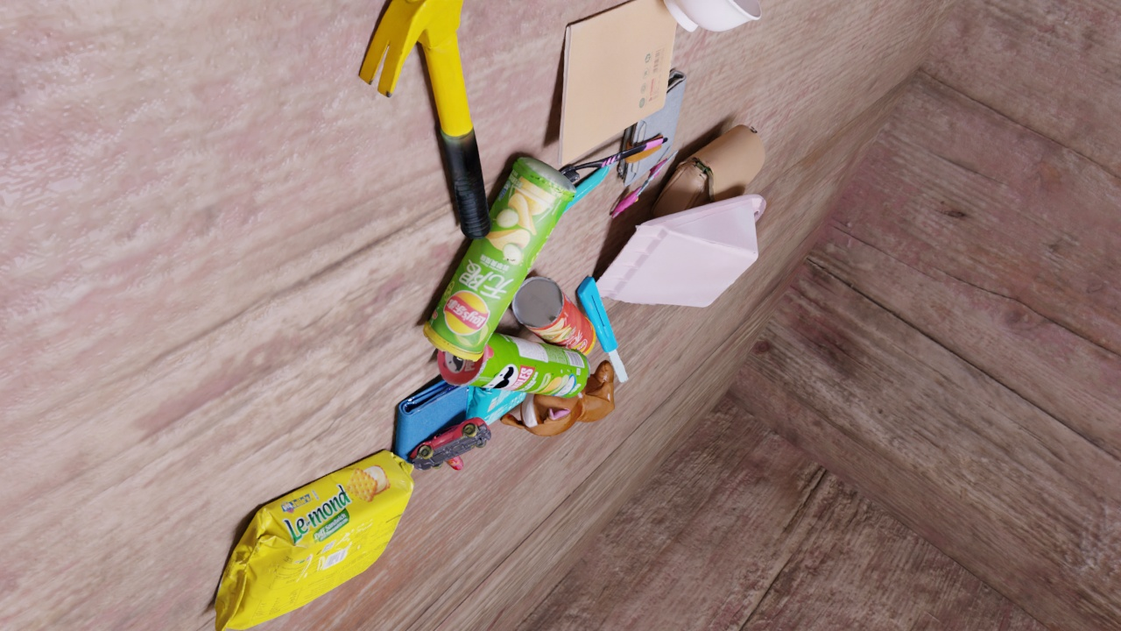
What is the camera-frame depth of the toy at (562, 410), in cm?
128.6
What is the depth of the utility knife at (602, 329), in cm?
126.9
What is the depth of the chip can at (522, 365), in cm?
101.4
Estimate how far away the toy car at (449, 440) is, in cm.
100.9
